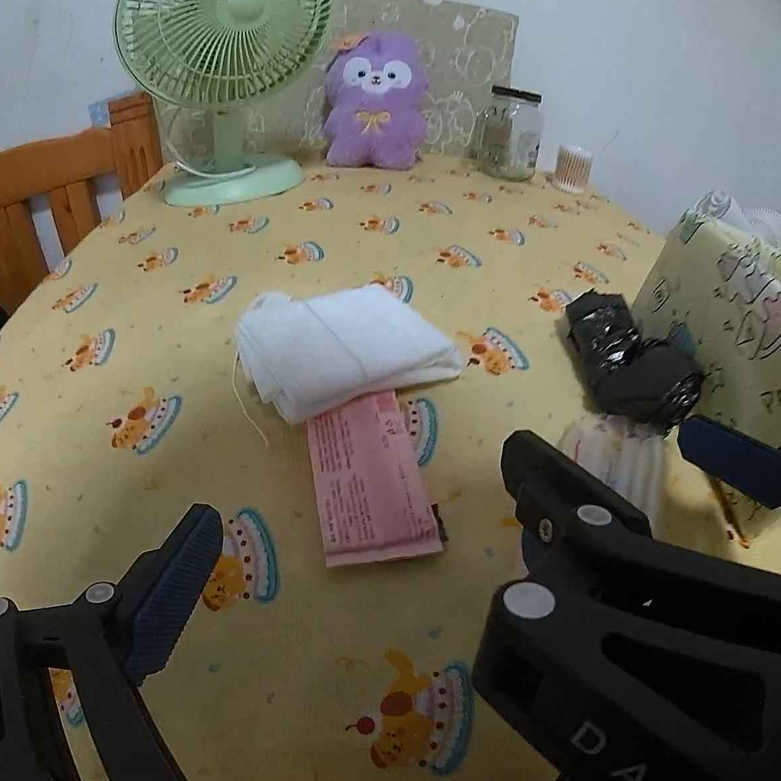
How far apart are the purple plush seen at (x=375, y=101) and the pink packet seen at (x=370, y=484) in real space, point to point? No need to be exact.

503 millimeters

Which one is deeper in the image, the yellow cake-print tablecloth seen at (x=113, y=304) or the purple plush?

The purple plush

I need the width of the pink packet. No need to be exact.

39 millimeters

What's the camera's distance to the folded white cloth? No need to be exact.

168 millimeters

